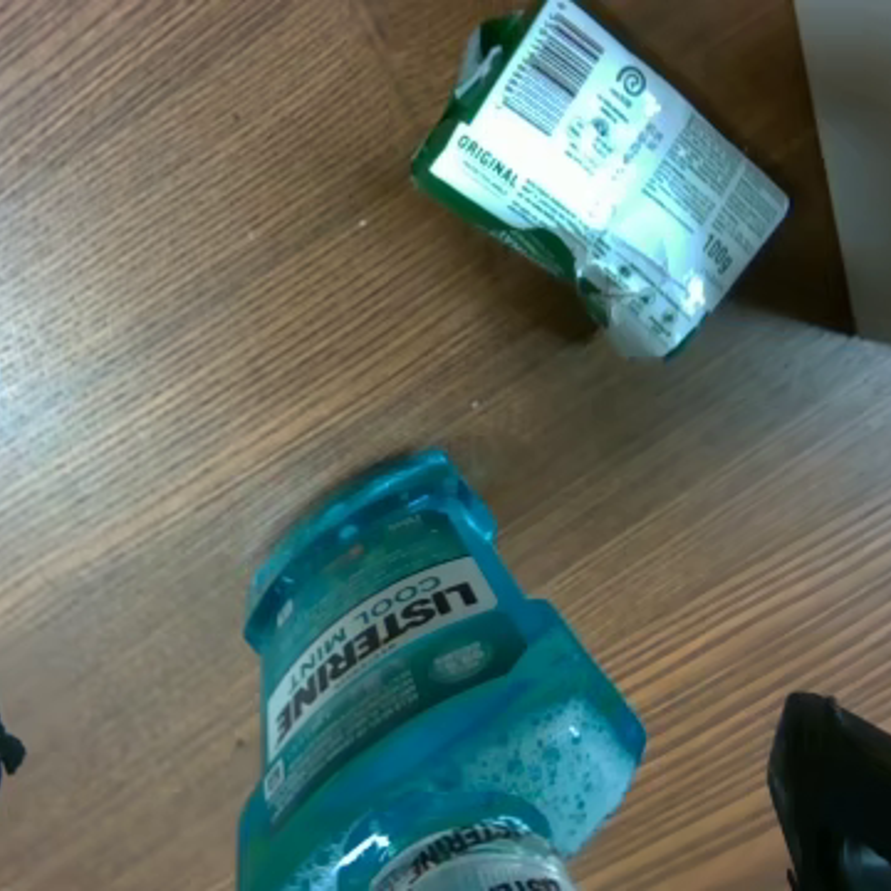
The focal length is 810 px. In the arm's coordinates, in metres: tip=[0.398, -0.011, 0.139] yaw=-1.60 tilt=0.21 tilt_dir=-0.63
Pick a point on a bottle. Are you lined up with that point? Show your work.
Bottle: pixel (402, 694)
Going straight down, the gripper lands at: (326, 415)
Offset right in the picture ≈ 0.008 m
Offset up in the picture ≈ -0.021 m
Picture right, in the arm's axes = (cos(yaw), sin(yaw)) = (cos(-1.60), sin(-1.60)) = (-0.029, -1.000)
Picture up, in the arm's axes = (-sin(yaw), cos(yaw)) = (1.000, -0.029)
Move = offset right × picture right + offset up × picture up = 0.008 × (-0.029, -1.000) + (-0.021) × (1.000, -0.029) = (-0.021, -0.007) m
Goal = tip + move = (0.398, -0.011) + (-0.021, -0.007) = (0.377, -0.018) m
Length of the move = √((-0.021)² + (-0.007)²) = 0.022 m
Lined up (within 0.02 m)? 0.022 ≥ 0.02, so no
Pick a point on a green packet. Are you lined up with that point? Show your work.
Green packet: pixel (610, 174)
Going straight down, the gripper lands at: (326, 415)
Offset right in the picture ≈ 0.069 m
Offset up in the picture ≈ 0.069 m
Picture right, in the arm's axes = (cos(yaw), sin(yaw)) = (cos(-1.60), sin(-1.60)) = (-0.029, -1.000)
Picture up, in the arm's axes = (-sin(yaw), cos(yaw)) = (1.000, -0.029)
Move = offset right × picture right + offset up × picture up = 0.069 × (-0.029, -1.000) + 0.069 × (1.000, -0.029) = (0.067, -0.071) m
Goal = tip + move = (0.398, -0.011) + (0.067, -0.071) = (0.465, -0.082) m
Length of the move = √(0.067² + (-0.071)²) = 0.098 m
Lined up (within 0.02 m)? 0.098 ≥ 0.02, so no
